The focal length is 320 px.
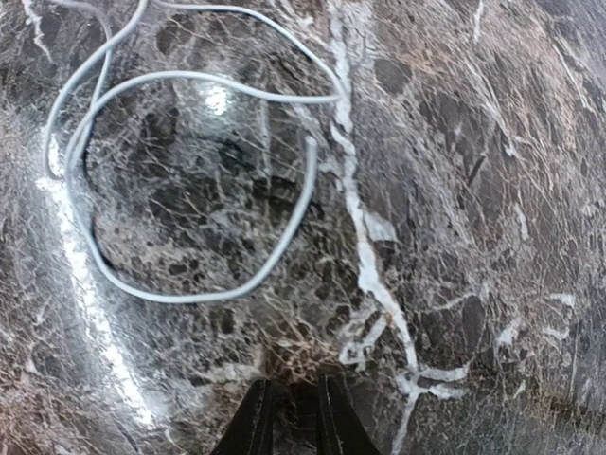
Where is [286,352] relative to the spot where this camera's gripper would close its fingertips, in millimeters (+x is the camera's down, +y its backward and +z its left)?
(-13, -5, 3)

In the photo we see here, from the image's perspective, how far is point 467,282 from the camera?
0.108 metres

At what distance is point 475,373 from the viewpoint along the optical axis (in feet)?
0.349

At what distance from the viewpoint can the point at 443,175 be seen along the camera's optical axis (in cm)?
11.0

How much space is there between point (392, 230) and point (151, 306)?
0.083m

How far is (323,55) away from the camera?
0.108 meters

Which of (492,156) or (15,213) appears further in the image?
(492,156)

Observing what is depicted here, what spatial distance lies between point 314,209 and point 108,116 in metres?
0.079

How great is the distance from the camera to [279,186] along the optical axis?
10.2 centimetres

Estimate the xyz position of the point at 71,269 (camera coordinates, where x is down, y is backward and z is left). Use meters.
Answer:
(0.014, -0.091, 0.075)

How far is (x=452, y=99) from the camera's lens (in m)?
0.114

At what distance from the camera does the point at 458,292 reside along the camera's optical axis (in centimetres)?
10.8

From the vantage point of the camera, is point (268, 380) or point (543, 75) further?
point (543, 75)

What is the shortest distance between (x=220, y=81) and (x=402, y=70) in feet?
0.228

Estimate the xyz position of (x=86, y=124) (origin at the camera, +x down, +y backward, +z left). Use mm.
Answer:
(-37, -95, 74)

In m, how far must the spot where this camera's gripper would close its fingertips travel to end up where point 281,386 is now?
0.006

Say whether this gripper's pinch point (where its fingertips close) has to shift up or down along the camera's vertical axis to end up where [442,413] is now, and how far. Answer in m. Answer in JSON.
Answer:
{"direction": "down", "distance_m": 0.020}

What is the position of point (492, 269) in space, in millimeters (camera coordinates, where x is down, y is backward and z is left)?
(16, -110, -78)

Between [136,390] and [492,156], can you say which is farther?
[492,156]

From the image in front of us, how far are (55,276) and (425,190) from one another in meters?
0.134

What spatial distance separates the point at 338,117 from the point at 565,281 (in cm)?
13.1

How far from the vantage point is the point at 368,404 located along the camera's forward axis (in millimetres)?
100

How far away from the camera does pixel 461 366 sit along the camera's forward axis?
0.347ft

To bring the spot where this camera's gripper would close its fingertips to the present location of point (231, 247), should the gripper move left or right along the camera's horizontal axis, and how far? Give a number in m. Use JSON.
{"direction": "left", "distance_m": 0.020}

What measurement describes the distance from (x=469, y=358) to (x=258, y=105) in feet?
0.398
